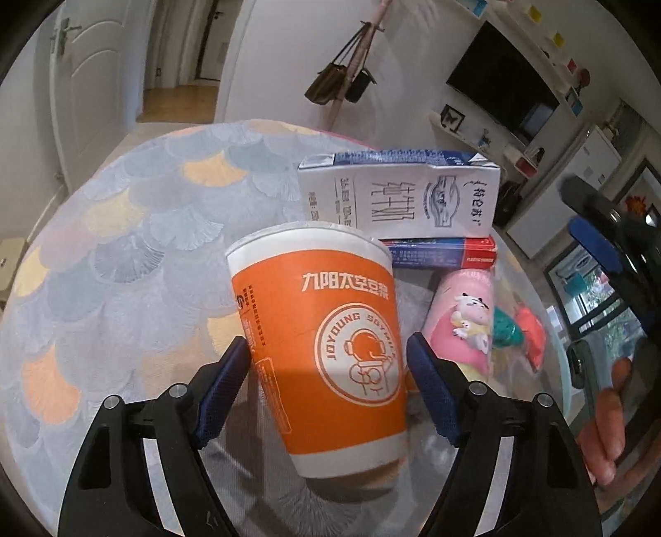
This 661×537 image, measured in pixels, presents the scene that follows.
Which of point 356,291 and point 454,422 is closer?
point 454,422

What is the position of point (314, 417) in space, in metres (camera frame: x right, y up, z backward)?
(-0.006, -0.053, -0.084)

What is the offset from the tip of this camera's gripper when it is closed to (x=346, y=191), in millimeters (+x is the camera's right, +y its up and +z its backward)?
(10, 84, -16)

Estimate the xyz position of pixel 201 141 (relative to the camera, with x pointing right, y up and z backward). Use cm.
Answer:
(-12.8, 13.1, -20.4)

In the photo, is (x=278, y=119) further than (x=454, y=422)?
Yes

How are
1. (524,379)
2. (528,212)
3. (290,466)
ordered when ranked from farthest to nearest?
(528,212), (524,379), (290,466)

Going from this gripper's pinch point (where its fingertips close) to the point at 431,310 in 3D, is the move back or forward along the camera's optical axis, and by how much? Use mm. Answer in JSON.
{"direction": "forward", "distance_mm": 21}

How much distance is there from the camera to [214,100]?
1838mm

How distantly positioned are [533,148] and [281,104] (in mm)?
2221

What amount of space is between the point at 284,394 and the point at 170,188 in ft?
0.574

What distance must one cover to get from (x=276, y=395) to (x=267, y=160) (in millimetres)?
204

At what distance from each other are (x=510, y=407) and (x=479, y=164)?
0.436ft

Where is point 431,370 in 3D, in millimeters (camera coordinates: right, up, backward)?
(38, -36, -86)

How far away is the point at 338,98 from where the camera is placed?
114.1 cm

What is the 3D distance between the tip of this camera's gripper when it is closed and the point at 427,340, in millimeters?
54

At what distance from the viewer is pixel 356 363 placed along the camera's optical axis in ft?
0.301

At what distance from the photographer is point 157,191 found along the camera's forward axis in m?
0.159

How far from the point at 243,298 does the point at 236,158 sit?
0.528ft

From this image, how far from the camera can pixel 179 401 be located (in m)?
0.063

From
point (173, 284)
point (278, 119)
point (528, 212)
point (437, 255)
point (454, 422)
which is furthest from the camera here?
point (528, 212)

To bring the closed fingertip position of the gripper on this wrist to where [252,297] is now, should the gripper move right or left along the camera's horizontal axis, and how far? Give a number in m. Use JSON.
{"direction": "left", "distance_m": 0.032}

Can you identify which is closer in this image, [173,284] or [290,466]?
[290,466]

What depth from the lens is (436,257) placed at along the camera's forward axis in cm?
16.1

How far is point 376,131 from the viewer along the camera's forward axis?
157.7 centimetres

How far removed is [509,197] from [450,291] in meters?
2.702

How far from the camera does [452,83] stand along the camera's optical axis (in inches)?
46.62

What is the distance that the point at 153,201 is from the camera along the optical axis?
0.153 meters
